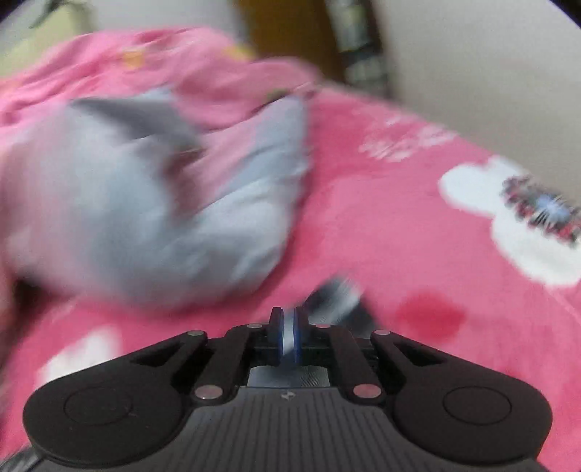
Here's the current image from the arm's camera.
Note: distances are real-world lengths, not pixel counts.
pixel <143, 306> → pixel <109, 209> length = 8.6 centimeters.
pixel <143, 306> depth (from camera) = 19.9 centimeters.
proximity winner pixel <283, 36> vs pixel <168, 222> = Pixel <168, 222>.
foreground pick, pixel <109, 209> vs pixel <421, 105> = Pixel <109, 209>.
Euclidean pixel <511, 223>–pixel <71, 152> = 38.7 centimeters.
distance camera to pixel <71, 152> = 15.8 centimeters.
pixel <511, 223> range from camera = 18.5 centimeters.
